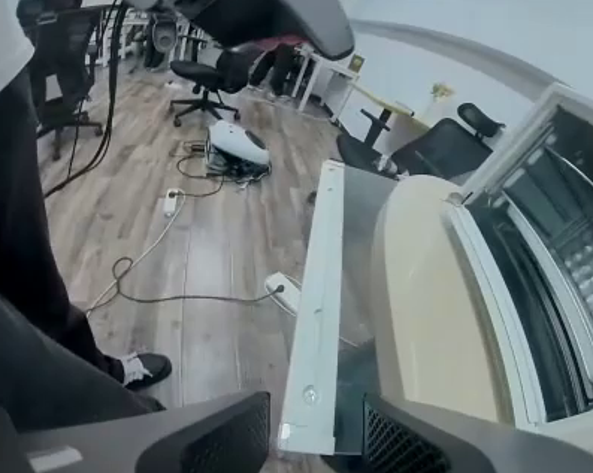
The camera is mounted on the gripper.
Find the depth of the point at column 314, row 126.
I'd estimate 2720 millimeters.
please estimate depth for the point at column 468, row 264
It's roughly 252 millimeters from the lens.
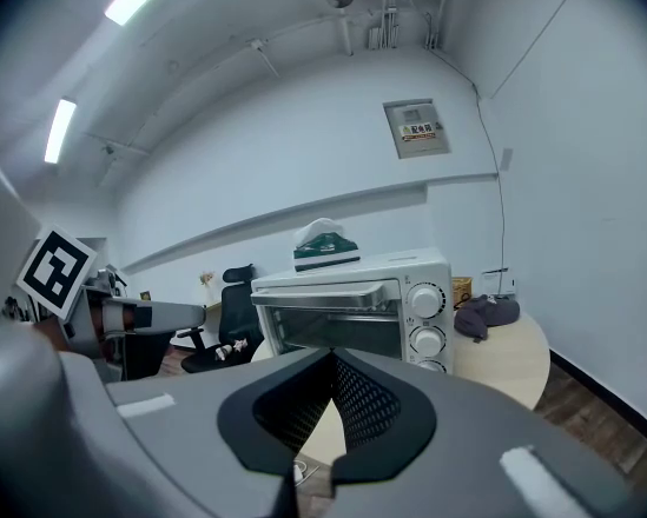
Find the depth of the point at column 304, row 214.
I'd estimate 1497 millimeters.
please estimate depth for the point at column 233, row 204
It's roughly 1513 millimeters from the lens.
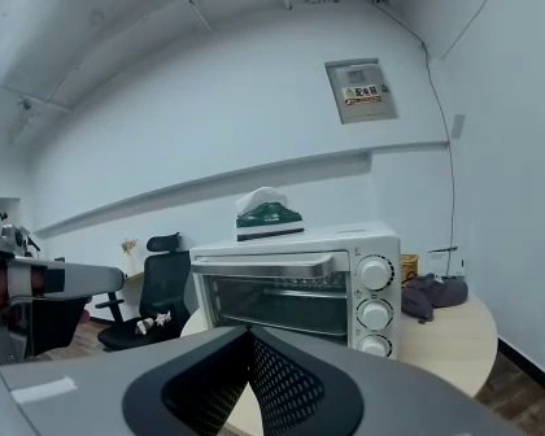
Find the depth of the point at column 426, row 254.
I'd estimate 1245 millimeters.
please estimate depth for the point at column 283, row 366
It's roughly 73 millimeters from the lens.
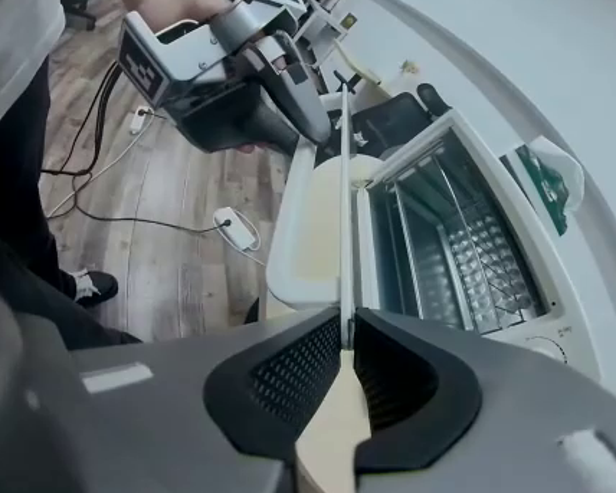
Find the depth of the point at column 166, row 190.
I'd estimate 927 millimeters.
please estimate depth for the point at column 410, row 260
It's roughly 336 millimeters from the lens.
